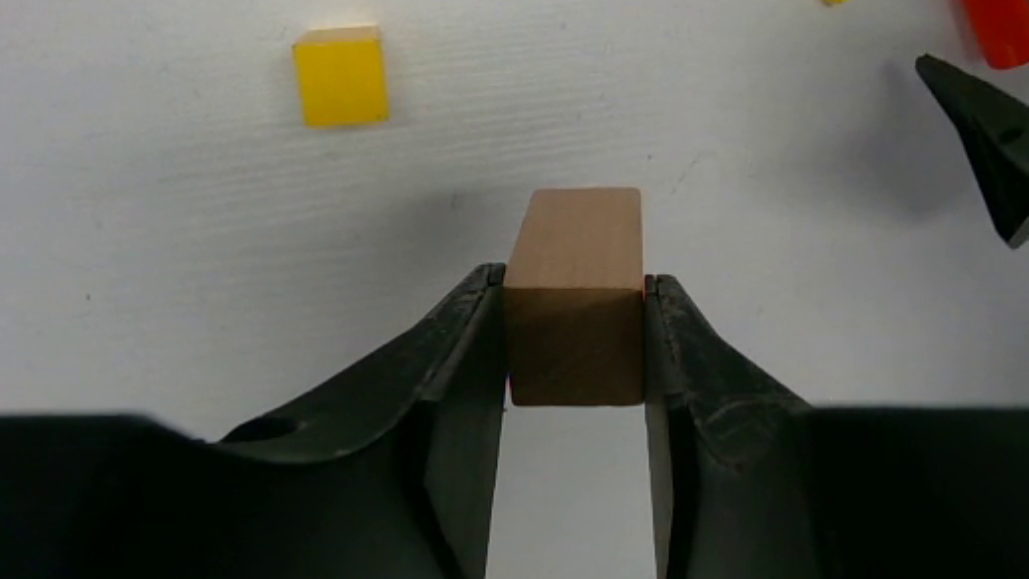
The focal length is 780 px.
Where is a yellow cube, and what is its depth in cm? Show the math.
Pixel: (339, 74)
Endpoints: (297, 82), (384, 73)
Size in the image = sqrt((384 - 297)**2 + (82 - 73)**2) = 87 px
Real size ~ 2.5 cm
Depth = focal length * real size / size in the image = 780 * 2.5 / 87 = 22.4 cm
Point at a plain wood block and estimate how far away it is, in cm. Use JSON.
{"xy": [576, 237], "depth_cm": 15.3}
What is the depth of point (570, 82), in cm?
29.9
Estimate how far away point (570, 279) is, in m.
0.13
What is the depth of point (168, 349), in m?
0.28
